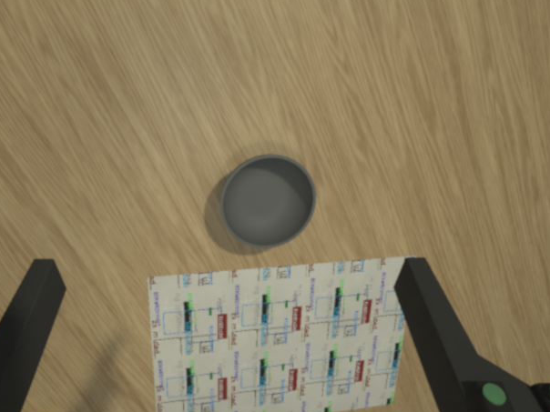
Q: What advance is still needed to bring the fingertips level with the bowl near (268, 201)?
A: It's 22.4 cm.
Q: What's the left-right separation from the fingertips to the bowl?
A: Just about 3.6 cm to the right.
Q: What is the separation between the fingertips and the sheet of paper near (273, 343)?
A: Close to 37.1 cm.
